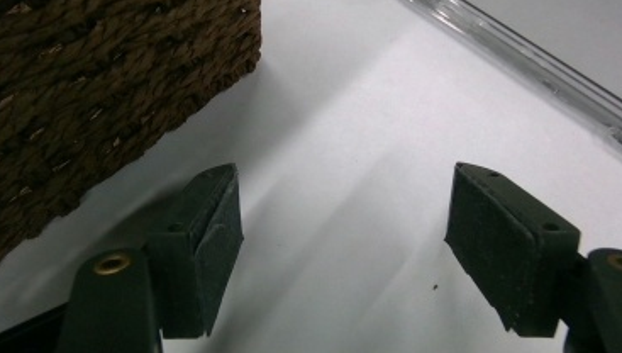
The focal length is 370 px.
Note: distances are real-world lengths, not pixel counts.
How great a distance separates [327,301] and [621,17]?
18.7 cm

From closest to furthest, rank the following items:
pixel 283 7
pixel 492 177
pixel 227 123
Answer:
1. pixel 492 177
2. pixel 227 123
3. pixel 283 7

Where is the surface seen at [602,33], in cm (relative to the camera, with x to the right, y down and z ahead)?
(13.1, -6.5, 16.3)

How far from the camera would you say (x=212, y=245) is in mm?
74

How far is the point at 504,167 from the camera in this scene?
13.2 centimetres

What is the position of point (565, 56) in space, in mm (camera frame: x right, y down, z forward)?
(109, -51, 156)

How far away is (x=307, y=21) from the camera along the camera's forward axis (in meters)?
0.154

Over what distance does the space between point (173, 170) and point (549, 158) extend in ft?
0.442

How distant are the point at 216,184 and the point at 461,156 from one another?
0.298 ft

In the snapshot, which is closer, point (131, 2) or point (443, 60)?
point (131, 2)

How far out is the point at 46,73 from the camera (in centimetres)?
8.1

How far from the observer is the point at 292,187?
123 millimetres

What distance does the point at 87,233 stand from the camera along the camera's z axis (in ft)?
0.369

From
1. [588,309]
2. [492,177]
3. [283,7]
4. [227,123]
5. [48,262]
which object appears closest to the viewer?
[588,309]

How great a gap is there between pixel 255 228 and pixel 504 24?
5.46 inches

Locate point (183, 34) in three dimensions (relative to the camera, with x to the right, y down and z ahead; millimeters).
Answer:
(-36, -41, 104)

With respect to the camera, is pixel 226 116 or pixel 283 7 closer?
pixel 226 116

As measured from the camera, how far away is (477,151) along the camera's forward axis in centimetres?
13.4

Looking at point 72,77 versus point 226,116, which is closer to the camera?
point 72,77

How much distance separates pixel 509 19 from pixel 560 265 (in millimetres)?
140

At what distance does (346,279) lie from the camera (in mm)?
113

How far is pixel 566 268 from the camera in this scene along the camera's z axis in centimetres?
6.3

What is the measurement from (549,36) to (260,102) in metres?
0.132
